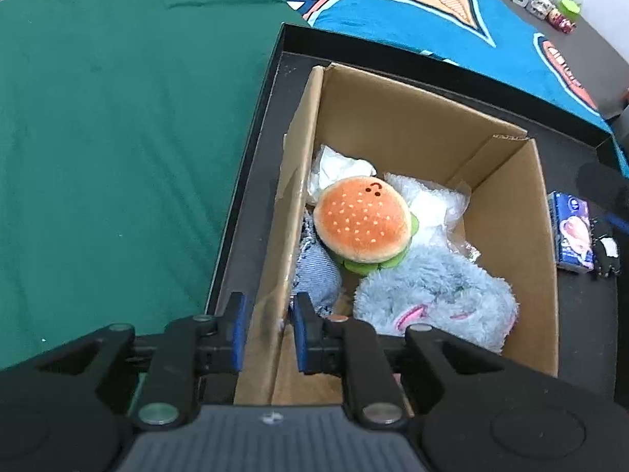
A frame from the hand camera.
Q: If the items were listed from top to bottom as they appear in the image, would the plush hamburger come before the fluffy blue plush? Answer in JSON.
A: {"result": "yes"}
Q: Hit the fluffy blue plush from its right side, as seen in the image: would it move toward the picture's middle? Answer in JSON.
A: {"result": "yes"}
